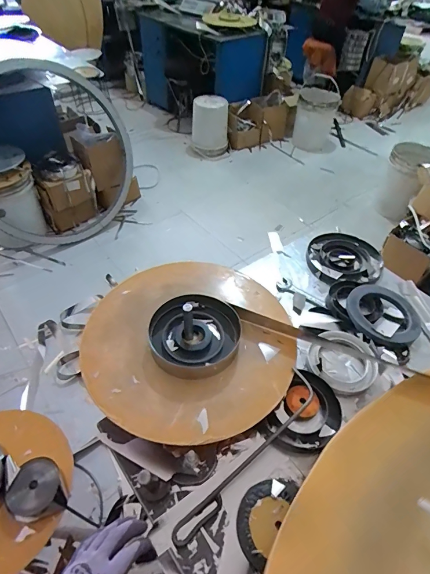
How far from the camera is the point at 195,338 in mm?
666

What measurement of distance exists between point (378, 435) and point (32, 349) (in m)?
1.476

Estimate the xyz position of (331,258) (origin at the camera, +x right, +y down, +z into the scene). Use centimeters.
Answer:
(30.3, -7.3, 89.8)

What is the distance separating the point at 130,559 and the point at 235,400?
0.248m

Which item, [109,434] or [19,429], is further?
[19,429]

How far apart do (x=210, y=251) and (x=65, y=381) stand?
3.875ft

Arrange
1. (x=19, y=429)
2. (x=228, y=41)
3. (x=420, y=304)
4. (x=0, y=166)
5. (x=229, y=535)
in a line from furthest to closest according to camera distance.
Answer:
1. (x=228, y=41)
2. (x=0, y=166)
3. (x=19, y=429)
4. (x=420, y=304)
5. (x=229, y=535)

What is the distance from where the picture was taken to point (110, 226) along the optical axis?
2.216 metres

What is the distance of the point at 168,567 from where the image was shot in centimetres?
105.6

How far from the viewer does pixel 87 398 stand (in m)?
1.404

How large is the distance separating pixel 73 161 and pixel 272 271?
5.110ft

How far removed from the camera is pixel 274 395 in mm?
578

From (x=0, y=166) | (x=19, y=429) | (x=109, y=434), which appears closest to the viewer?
(x=109, y=434)

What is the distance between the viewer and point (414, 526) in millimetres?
465

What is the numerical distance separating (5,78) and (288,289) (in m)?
2.237

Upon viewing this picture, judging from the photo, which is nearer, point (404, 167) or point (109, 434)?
point (109, 434)

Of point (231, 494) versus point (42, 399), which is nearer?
point (231, 494)

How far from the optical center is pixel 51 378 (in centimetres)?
147.3

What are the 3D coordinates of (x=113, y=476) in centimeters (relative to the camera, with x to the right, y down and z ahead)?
(-35.6, 66.2, 121.2)

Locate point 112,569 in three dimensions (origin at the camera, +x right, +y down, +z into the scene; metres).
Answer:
(-0.115, 0.318, 0.390)

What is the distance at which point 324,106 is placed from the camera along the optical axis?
2543mm

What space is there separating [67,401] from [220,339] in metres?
1.021

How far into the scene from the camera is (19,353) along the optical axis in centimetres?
154.4
